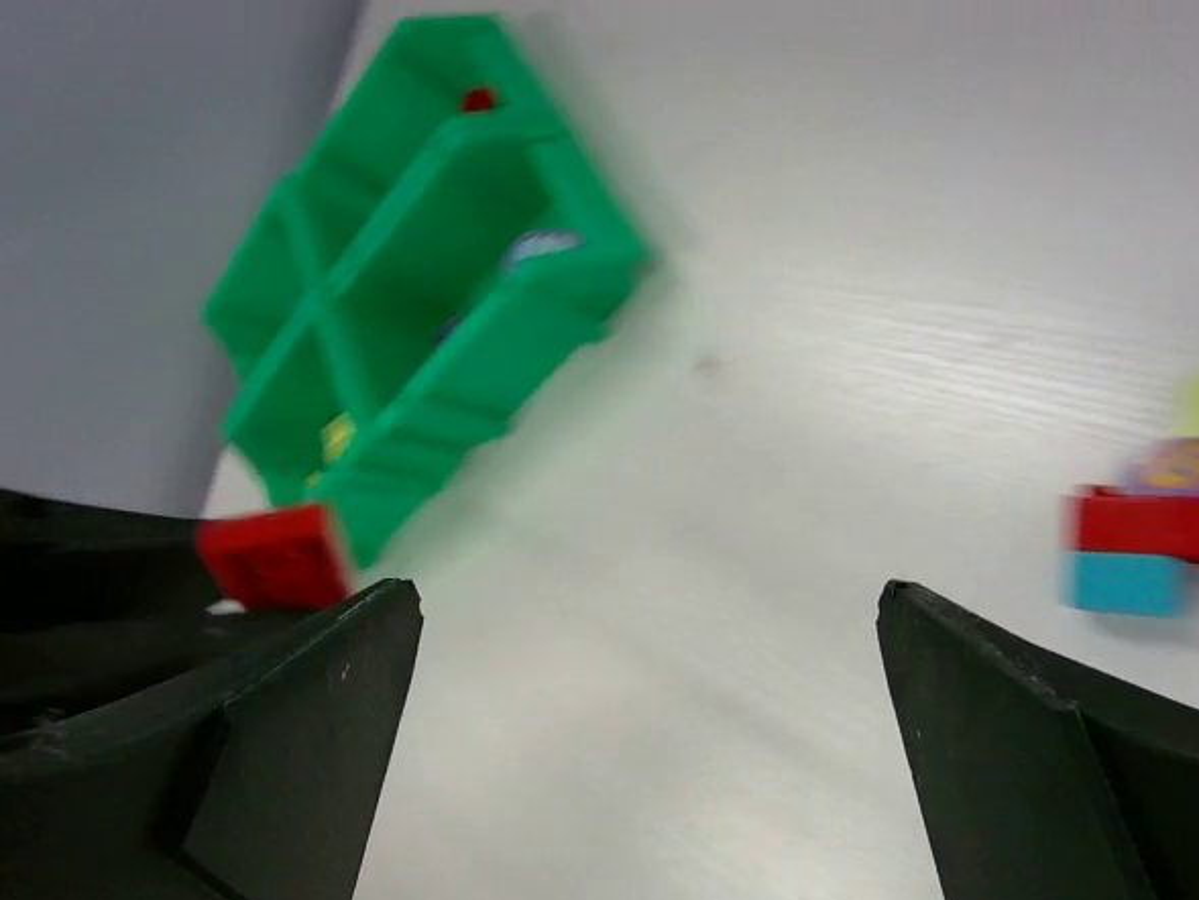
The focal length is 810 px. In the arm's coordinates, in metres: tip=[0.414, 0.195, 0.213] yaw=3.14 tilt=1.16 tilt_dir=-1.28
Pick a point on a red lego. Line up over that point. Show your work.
Red lego: pixel (277, 558)
Where the gripper would land: (947, 629)
Gap right in the image ≈ -0.124 m
Gap up in the image ≈ 0.016 m
Image right, in the arm's axes = (cos(yaw), sin(yaw)) = (cos(3.14), sin(3.14)) = (-1.000, 0.002)
Image up, in the arm's axes = (-sin(yaw), cos(yaw)) = (-0.002, -1.000)
Move = gap right × image right + gap up × image up = -0.124 × (-1.000, 0.002) + 0.016 × (-0.002, -1.000) = (0.124, -0.016) m
New position = tip + move = (0.414, 0.195) + (0.124, -0.016) = (0.538, 0.179) m
Length of the move = √(0.124² + (-0.016)²) = 0.125 m
Already lined up (within 0.02 m)? 0.125 ≥ 0.02, so no
